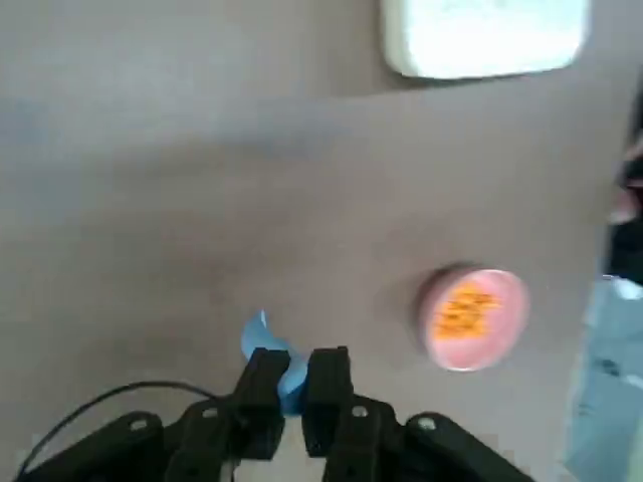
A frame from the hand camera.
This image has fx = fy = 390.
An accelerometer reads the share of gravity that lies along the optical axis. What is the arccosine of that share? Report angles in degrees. About 28°.
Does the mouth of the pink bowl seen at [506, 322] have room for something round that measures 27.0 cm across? No.
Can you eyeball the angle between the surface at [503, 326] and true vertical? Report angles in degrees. About 18°.
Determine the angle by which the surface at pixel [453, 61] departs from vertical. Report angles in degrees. About 87°.
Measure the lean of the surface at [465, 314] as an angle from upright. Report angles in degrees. About 78°.
